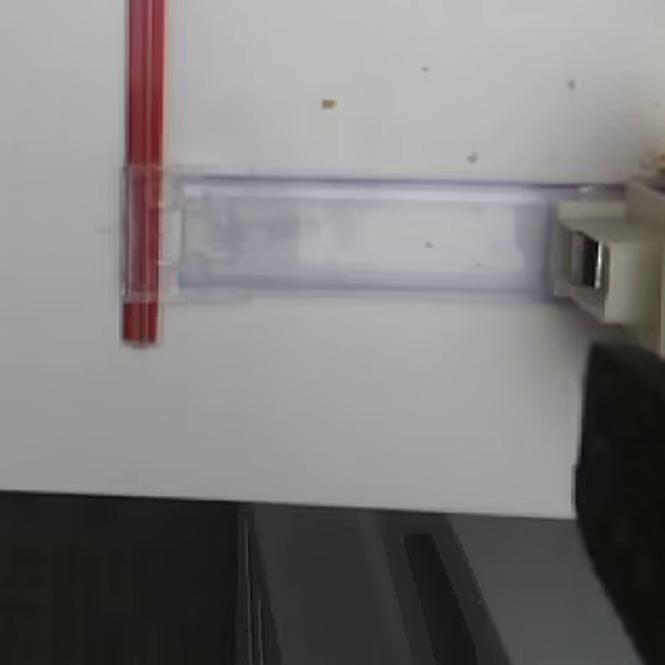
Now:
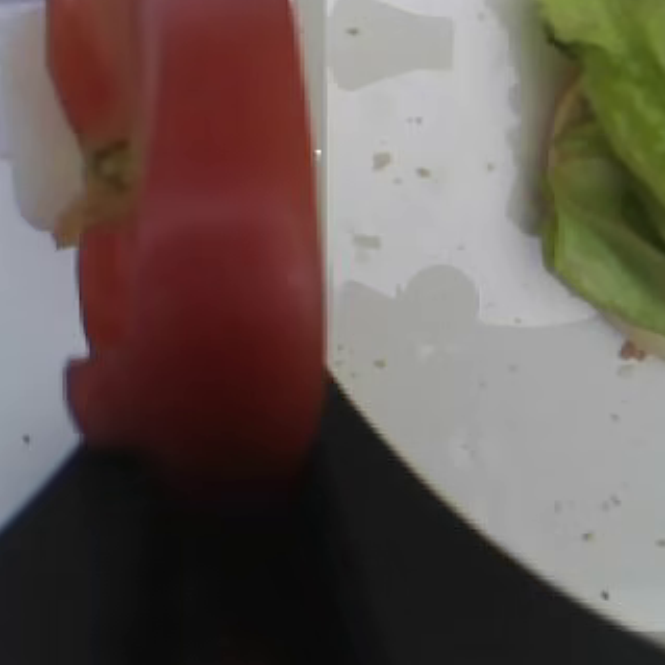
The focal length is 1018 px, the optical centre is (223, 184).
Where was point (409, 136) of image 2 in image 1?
out of view
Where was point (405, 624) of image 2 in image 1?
on the gripper
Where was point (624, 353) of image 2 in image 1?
out of view
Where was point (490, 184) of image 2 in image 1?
out of view
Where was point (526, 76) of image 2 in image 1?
out of view
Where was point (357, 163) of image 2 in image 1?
out of view
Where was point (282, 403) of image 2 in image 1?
on the gripper
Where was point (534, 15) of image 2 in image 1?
out of view
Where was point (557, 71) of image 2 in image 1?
out of view
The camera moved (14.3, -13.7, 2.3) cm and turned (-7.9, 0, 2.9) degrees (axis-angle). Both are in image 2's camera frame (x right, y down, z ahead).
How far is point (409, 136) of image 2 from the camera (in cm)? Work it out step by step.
Same point in image 1: out of view, so can't triangulate
Depth ≈ 22.7 cm
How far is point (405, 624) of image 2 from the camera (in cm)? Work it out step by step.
Same point in image 1: it moves with the camera, so can't triangulate
Depth ≈ 6.4 cm
